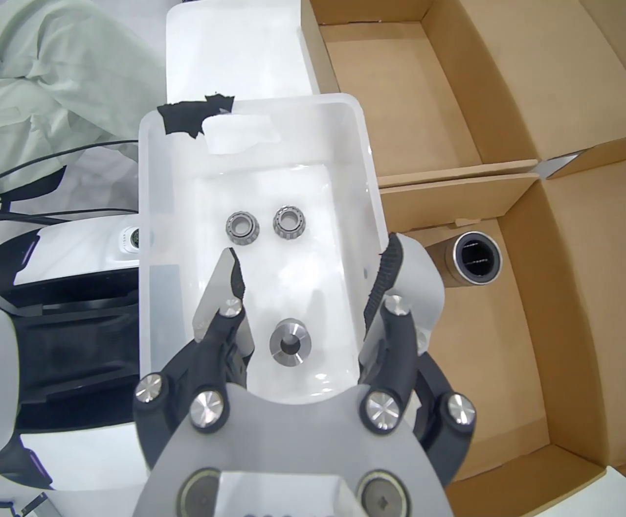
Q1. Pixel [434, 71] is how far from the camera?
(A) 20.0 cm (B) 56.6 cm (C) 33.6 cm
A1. (C) 33.6 cm

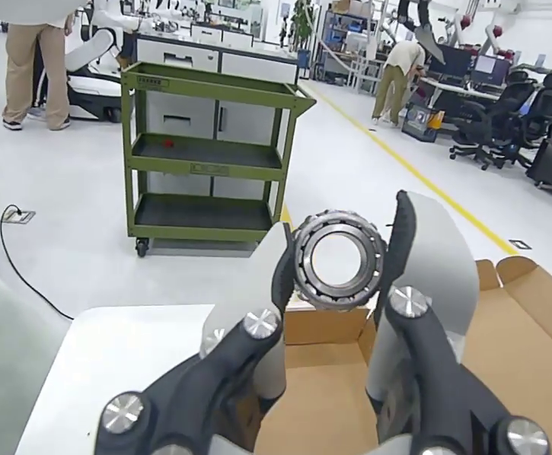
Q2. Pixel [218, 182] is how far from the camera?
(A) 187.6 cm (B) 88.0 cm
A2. (A) 187.6 cm

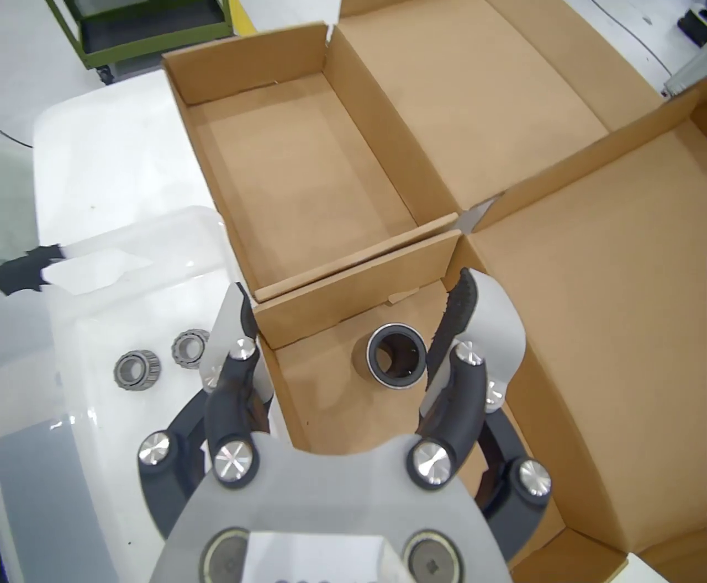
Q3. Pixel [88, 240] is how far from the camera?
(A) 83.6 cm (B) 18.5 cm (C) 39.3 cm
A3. (B) 18.5 cm

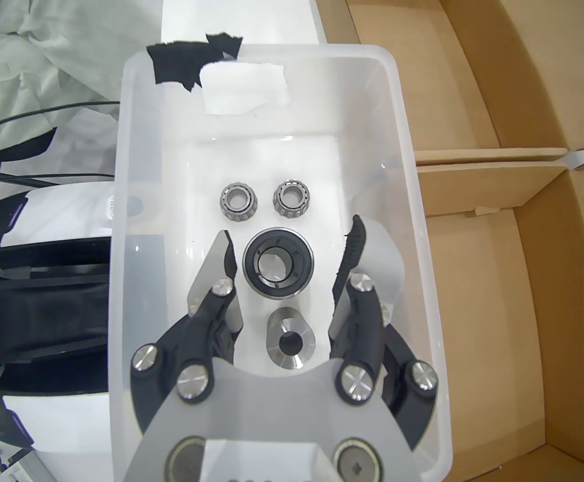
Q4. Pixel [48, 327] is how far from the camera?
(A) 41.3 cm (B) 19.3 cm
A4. (A) 41.3 cm

